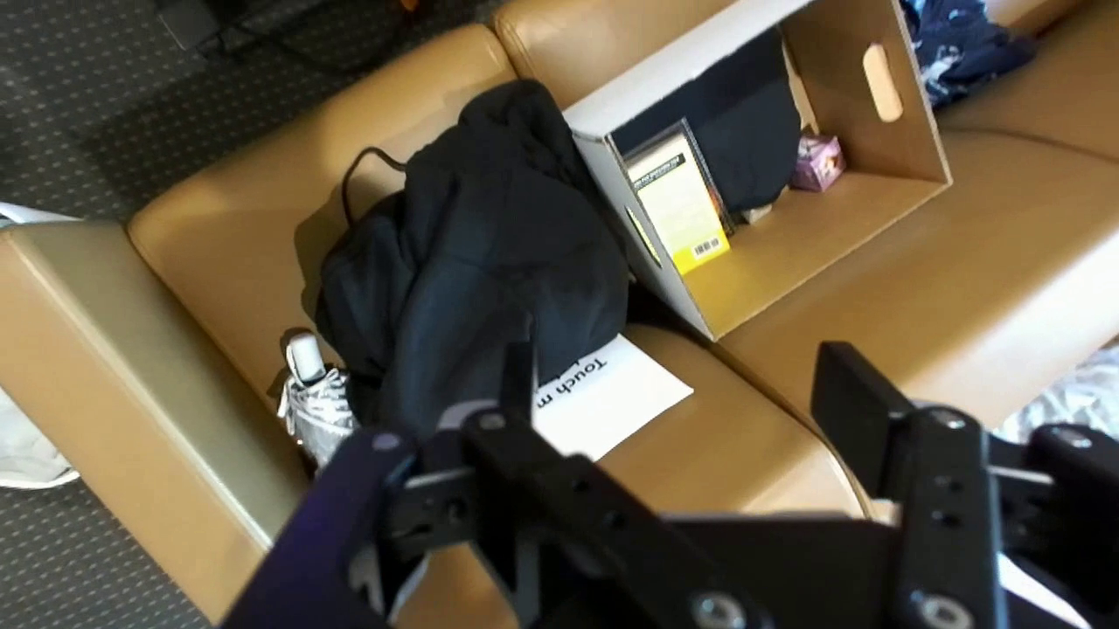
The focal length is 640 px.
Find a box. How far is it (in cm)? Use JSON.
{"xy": [860, 99], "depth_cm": 90.5}
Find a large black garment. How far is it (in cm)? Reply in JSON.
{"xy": [476, 265], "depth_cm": 81.2}
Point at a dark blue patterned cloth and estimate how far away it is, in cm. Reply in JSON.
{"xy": [969, 51], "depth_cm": 113.9}
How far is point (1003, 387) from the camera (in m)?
0.775
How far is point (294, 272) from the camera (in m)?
0.890
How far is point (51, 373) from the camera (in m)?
0.684
